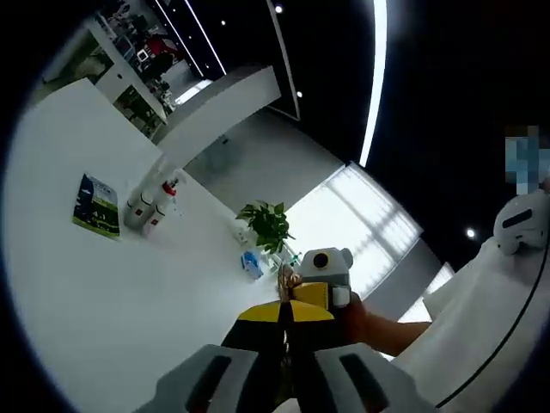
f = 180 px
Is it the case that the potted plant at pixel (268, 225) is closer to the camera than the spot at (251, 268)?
no
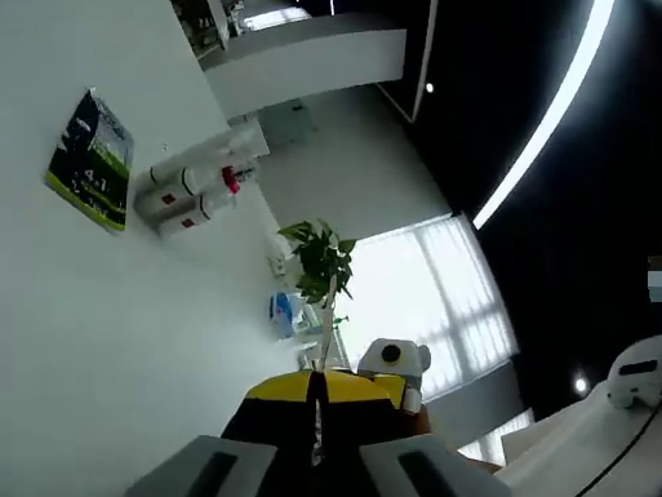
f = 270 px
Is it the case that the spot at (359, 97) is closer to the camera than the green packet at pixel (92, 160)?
no
